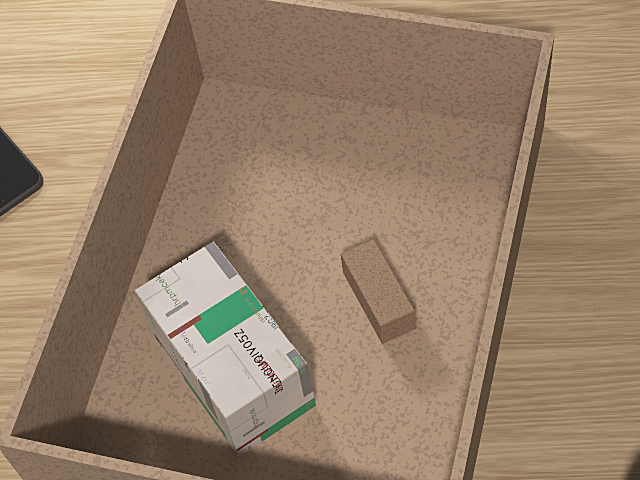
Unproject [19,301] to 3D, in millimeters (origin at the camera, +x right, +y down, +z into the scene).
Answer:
(-238, 49, 1067)

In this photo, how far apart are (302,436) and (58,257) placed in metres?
0.26

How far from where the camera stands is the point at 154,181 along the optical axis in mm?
1078

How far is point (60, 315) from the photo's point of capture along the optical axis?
3.046 feet

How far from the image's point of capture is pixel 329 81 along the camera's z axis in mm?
1120

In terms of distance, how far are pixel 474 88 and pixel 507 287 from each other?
186 millimetres

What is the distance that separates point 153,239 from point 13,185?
13.1 centimetres

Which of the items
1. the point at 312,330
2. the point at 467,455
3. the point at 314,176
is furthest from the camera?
the point at 314,176

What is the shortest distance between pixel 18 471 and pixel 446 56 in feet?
1.47

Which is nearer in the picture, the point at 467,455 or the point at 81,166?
the point at 467,455

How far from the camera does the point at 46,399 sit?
3.052 feet

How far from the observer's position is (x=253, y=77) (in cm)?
114.2

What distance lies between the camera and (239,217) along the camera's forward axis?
1.09m

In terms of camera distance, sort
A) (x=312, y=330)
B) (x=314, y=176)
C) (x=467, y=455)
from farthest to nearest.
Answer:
(x=314, y=176) > (x=312, y=330) > (x=467, y=455)

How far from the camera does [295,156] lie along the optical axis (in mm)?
1113

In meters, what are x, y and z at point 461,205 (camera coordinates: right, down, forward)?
(0.113, -0.028, 1.077)

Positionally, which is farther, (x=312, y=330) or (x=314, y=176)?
(x=314, y=176)

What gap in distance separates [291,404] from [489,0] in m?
0.43

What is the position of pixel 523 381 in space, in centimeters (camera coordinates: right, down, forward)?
(15.1, 10.5, 99.9)

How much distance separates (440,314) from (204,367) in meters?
0.20

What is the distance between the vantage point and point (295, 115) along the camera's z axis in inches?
44.63

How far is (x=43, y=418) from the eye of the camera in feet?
3.06

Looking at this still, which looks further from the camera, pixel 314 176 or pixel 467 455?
pixel 314 176
